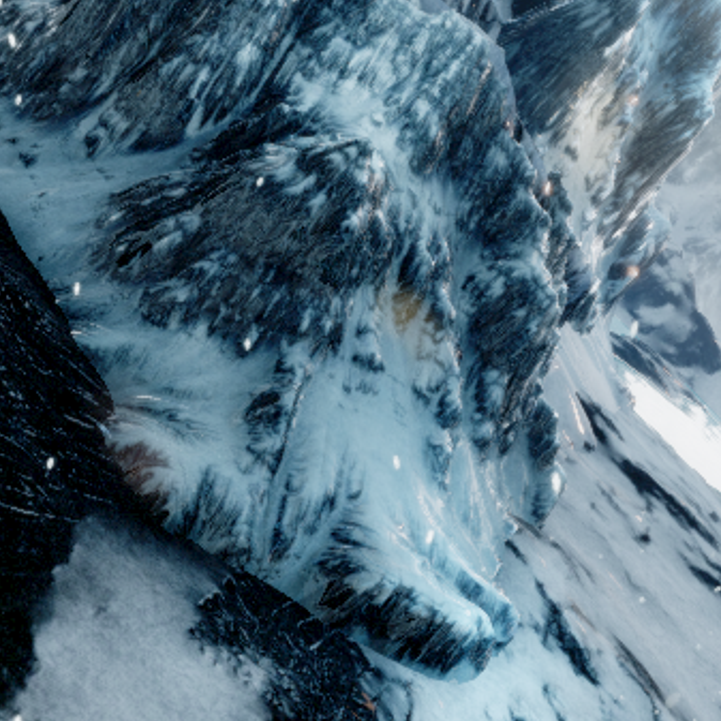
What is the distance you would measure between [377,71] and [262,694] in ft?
27.6

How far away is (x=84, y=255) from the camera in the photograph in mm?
7779

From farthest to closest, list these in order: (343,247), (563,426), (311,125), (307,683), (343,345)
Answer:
1. (563,426)
2. (311,125)
3. (343,345)
4. (343,247)
5. (307,683)

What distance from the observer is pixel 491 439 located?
10882 mm

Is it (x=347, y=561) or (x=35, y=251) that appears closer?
(x=347, y=561)

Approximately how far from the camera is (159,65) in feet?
29.0

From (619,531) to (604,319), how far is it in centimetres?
1594

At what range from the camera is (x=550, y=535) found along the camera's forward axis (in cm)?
1240

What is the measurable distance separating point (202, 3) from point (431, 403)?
6.19 m

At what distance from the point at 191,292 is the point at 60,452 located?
271cm

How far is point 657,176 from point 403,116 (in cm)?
1974

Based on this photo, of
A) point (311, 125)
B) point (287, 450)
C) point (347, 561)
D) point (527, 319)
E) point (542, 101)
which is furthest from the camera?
point (542, 101)

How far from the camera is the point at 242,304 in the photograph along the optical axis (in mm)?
7744

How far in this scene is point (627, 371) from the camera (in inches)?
1474

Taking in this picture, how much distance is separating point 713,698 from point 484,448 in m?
6.15

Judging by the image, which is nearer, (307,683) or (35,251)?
(307,683)

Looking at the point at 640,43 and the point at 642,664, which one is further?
the point at 640,43

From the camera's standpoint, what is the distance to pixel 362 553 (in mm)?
7075

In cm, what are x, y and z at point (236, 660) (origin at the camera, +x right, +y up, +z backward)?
(-98, -235, -522)

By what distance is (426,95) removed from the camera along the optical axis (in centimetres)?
1016

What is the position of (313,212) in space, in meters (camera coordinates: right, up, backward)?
(-0.56, 1.67, -7.84)

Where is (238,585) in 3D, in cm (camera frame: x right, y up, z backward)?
(-114, -209, -621)

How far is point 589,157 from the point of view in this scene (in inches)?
965
